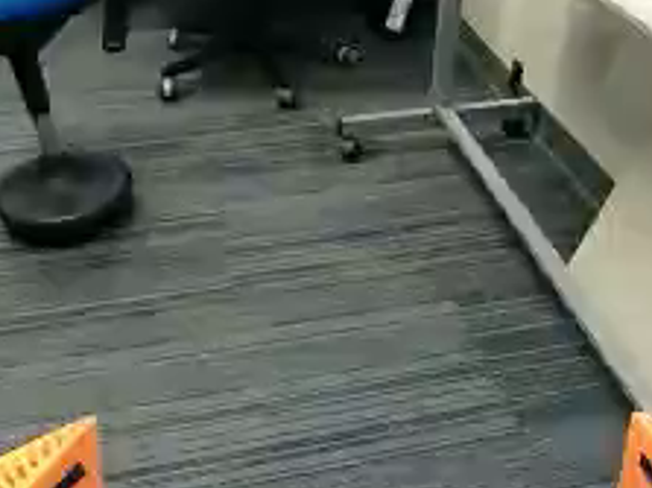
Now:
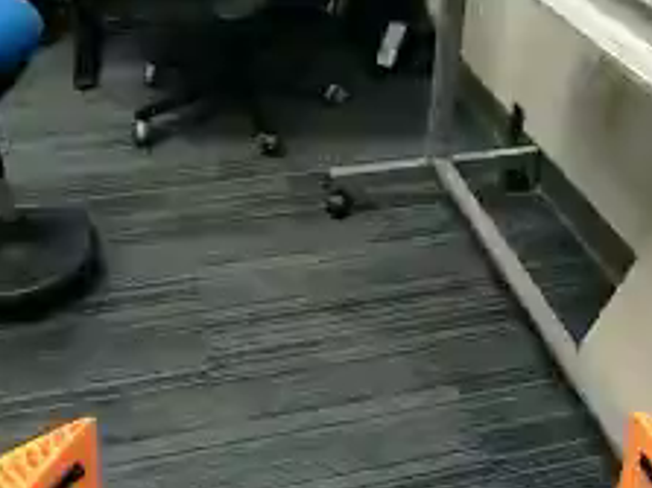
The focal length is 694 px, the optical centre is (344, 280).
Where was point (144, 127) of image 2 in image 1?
[170, 83]
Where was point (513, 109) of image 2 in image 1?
[512, 65]
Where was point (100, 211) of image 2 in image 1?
[133, 155]
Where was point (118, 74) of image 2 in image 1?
[144, 38]
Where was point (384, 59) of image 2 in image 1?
[393, 24]
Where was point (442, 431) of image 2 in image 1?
[444, 336]
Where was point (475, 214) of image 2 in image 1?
[475, 155]
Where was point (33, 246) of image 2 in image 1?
[75, 180]
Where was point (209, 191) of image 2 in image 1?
[230, 139]
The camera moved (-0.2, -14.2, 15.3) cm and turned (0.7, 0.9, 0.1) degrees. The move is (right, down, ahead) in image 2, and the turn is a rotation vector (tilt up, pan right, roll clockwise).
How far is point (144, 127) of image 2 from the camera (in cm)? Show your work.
Same point in image 1: (170, 83)
Lens distortion: small
Corrected for the turn = (170, 83) rotated by (-0.7, -0.9, -0.1) degrees = (159, 92)
Parallax in y = 92 - 127 = -35 px
Pixels from centre = 92 - 280 = -188 px
Depth = (focal length * move down - pixels from centre * move ahead) / parallax = (694 * (-14.2) - (-188) * 15.3) / (-35) = (-9854.8 - (-2876.4)) / (-35) = -6978.4 / (-35) = 199.4 cm
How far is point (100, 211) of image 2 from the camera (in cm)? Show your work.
Same point in image 1: (133, 155)
Lens distortion: small
Corrected for the turn = (133, 155) rotated by (-0.7, -0.9, -0.1) degrees = (121, 164)
Parallax in y = 164 - 211 = -47 px
Pixels from centre = 164 - 280 = -116 px
Depth = (focal length * move down - pixels from centre * move ahead) / parallax = (694 * (-14.2) - (-116) * 15.3) / (-47) = (-9854.8 - (-1774.8)) / (-47) = -8080 / (-47) = 171.9 cm
